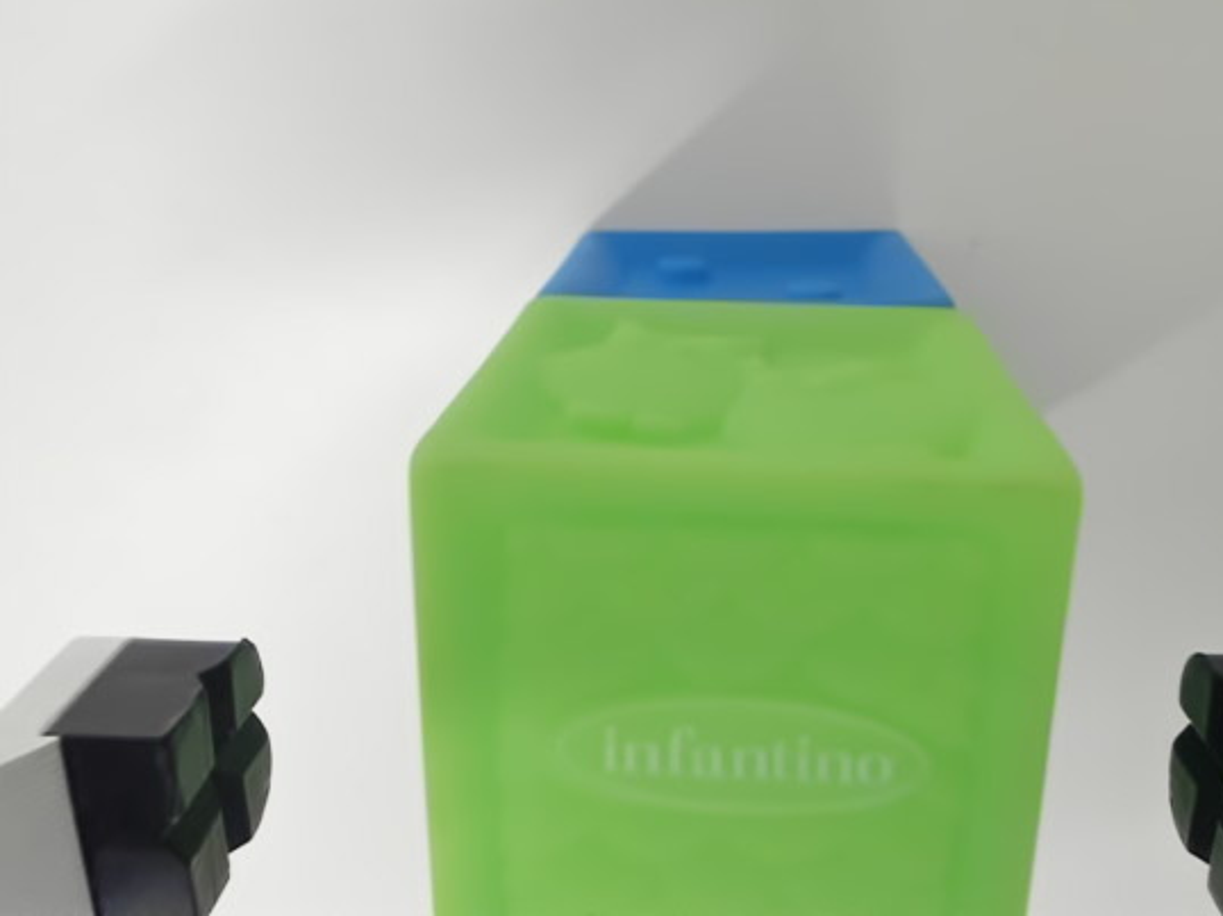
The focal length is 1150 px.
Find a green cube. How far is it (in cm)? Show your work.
Position in the image: (744, 546)
Endpoints: (419, 606), (1065, 606)
Span in the image = 1065 − 419 = 646 px
Real span ≈ 5.3 cm
Depth = focal length × real span ÷ span in the image = 1150 × 5.3 ÷ 646 = 9.4 cm
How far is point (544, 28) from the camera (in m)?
0.181
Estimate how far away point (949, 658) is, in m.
0.096
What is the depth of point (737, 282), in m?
0.164
